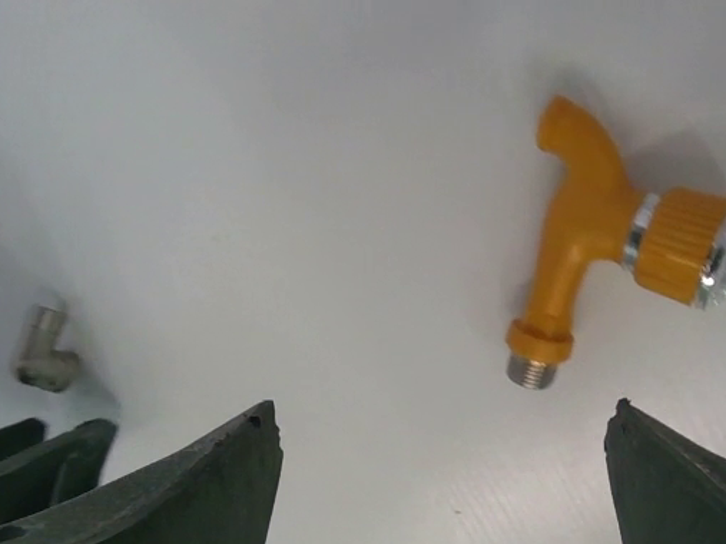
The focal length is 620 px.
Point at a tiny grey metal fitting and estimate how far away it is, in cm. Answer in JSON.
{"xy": [531, 372], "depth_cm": 24.7}
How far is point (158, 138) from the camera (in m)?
0.302
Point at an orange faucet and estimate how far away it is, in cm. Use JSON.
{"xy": [675, 235], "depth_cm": 20.2}
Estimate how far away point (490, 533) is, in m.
0.307
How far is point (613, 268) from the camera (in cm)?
24.7
